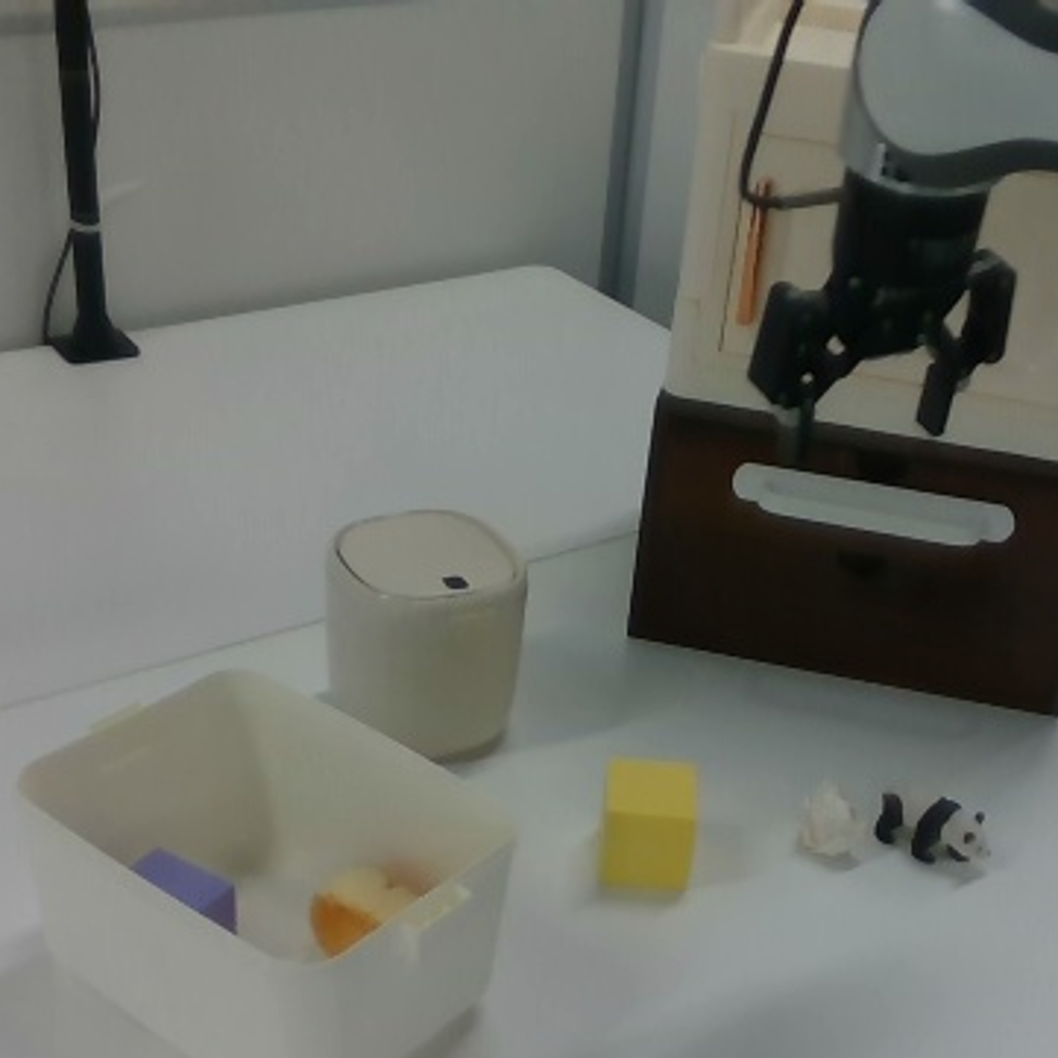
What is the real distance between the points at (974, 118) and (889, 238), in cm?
18.6
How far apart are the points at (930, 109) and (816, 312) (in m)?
0.219
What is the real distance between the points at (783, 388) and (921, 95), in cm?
24.6
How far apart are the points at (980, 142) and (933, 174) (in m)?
0.035
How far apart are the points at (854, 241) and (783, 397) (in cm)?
9.0
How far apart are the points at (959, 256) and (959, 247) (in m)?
0.005
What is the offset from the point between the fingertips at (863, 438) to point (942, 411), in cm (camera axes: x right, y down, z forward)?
4.5, -1.5, -0.3
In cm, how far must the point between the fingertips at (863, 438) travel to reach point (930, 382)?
5.1
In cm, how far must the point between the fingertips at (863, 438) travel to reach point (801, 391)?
7.3
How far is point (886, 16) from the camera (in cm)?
73.4
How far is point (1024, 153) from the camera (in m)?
0.720
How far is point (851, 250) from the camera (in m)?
0.927
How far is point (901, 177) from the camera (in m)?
0.871
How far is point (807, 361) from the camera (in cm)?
98.3
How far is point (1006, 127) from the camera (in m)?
0.717
